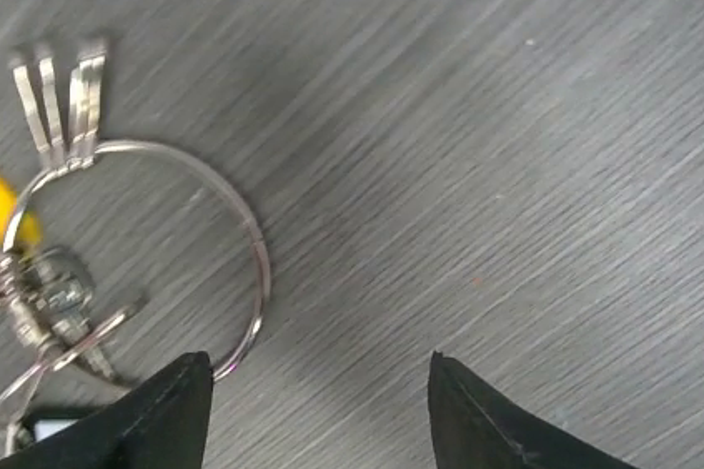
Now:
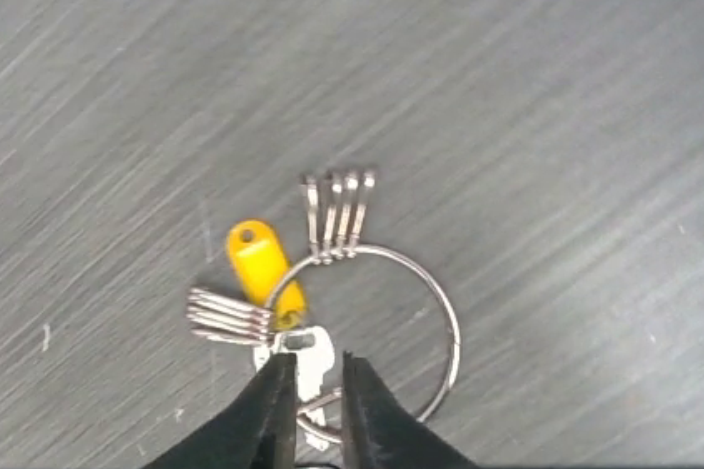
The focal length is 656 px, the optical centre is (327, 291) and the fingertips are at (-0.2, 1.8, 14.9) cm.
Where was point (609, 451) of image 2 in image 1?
[456, 345]
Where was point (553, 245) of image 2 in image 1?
[358, 83]
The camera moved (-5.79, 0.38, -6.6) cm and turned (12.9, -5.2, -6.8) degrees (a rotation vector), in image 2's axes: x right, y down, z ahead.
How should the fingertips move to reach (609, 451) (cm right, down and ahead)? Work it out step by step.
Match in image 1: (456, 345)
Lens distortion: small
With the camera's turn undone = (456, 345) rotated by (-12.9, 5.2, 6.8) degrees = (510, 522)
Shift in x = 510 - 609 = -99 px
Pixels from centre = 510 - 327 = 183 px
Depth = (focal length * move right - pixels from centre * move ahead) / shift = (656 * (-5.79) - 183 * (-6.6)) / (-99) = (-3798.24 - (-1207.8)) / (-99) = -2590.44 / (-99) = 26.2 cm
Right of the camera = (x - centre x) * depth / focal length = (609 - 327) * 26.2 / 656 = 11.3 cm
Down from the camera = (y - centre y) * depth / focal length = (451 - 291) * 26.2 / 656 = 6.4 cm
From the fingertips = (right, down, depth) - fingertips = (11.3, 6.4, 26.2) - (-0.2, 1.8, 14.9) = (11.5, 4.6, 11.3) cm
Between the fingers? no
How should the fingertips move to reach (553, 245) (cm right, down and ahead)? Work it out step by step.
Match in image 1: (358, 83)
Lens distortion: small
With the camera's turn undone = (358, 83) rotated by (-12.9, 5.2, 6.8) degrees = (431, 244)
Shift in x = 431 - 553 = -122 px
Pixels from centre = 431 - 327 = 104 px
Depth = (focal length * move right - pixels from centre * move ahead) / shift = (656 * (-5.79) - 104 * (-6.6)) / (-122) = (-3798.24 - (-686.4)) / (-122) = -3111.84 / (-122) = 25.5 cm
Right of the camera = (x - centre x) * depth / focal length = (553 - 327) * 25.5 / 656 = 8.8 cm
Down from the camera = (y - centre y) * depth / focal length = (245 - 291) * 25.5 / 656 = -1.8 cm
From the fingertips = (right, down, depth) - fingertips = (8.8, -1.8, 25.5) - (-0.2, 1.8, 14.9) = (9.0, -3.6, 10.6) cm
Between the fingers? no
